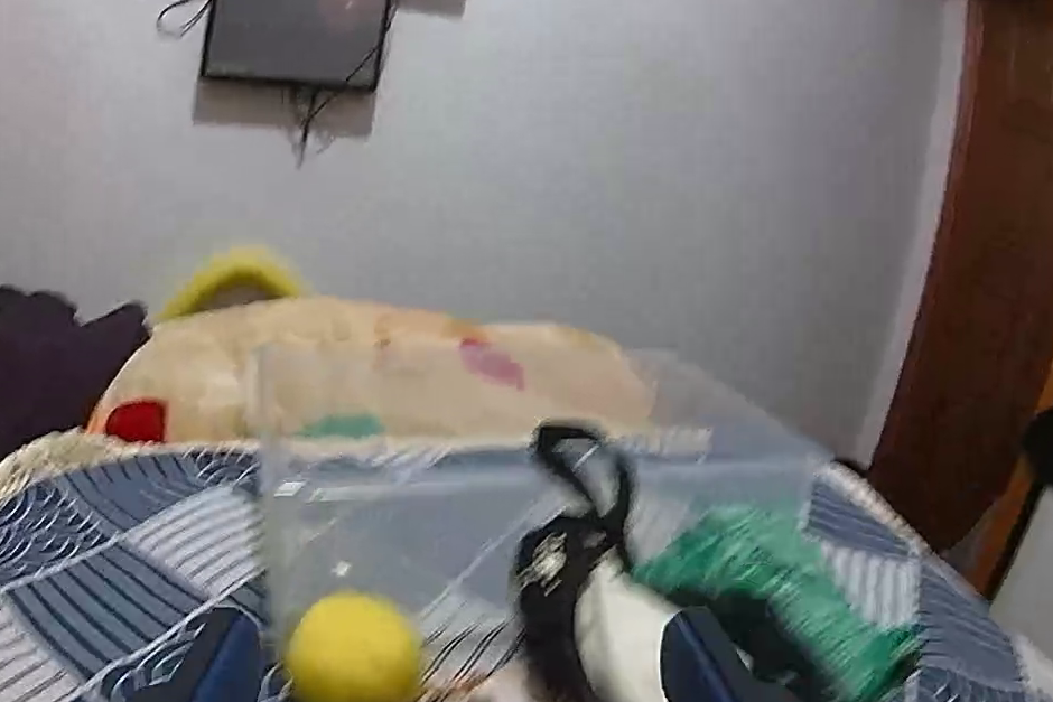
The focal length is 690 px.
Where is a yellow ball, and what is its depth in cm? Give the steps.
Position in the image: (351, 656)
Endpoints: (283, 665), (423, 645)
Span in the image = sqrt((423 - 283)^2 + (665 - 645)^2) = 141 px
True span ≈ 4.8 cm
Distance = focal length * true span / span in the image = 690 * 4.8 / 141 = 23.5 cm
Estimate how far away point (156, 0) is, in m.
1.194
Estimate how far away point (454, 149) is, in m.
1.529
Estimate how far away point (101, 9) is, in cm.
116.4
